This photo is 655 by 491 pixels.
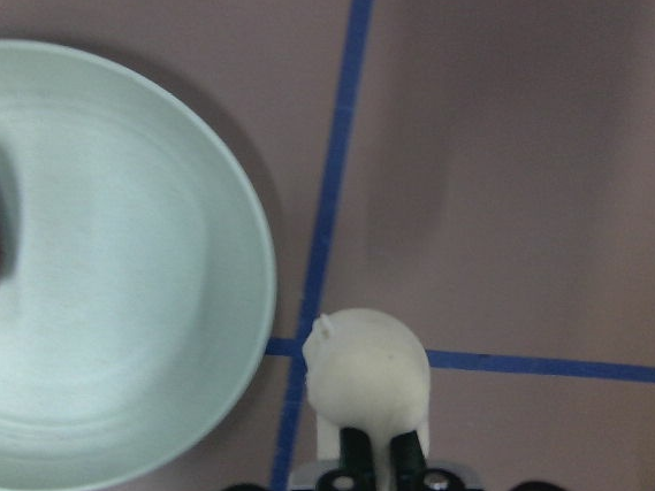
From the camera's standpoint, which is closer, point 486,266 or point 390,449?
point 390,449

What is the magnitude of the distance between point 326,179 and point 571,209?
0.424ft

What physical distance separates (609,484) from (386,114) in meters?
0.262

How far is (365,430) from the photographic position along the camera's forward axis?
0.471 ft

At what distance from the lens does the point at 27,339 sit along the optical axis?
0.250 m

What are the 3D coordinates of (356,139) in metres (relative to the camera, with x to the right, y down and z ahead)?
(0.014, -0.050, 0.252)

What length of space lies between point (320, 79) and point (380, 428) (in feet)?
0.524

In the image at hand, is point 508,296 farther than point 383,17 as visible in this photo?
Yes

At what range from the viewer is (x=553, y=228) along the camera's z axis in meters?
0.275

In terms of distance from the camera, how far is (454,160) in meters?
0.260

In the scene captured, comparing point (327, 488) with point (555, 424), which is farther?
point (555, 424)

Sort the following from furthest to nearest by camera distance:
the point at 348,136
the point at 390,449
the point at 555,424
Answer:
the point at 555,424, the point at 348,136, the point at 390,449

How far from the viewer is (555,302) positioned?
28.6 centimetres

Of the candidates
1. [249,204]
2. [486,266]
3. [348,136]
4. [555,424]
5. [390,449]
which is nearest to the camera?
[390,449]

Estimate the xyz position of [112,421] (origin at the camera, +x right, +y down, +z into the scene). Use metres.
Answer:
(-0.105, 0.086, 0.262)

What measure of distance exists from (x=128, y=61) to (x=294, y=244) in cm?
10.9

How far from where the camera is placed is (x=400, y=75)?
0.247 metres

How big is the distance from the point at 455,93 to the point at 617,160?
0.095 meters

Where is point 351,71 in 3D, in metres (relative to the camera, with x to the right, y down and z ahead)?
(0.011, -0.080, 0.244)

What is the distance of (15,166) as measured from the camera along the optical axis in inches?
9.12

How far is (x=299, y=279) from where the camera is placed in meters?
0.264

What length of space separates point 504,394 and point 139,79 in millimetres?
243

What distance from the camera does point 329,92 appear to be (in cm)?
24.5
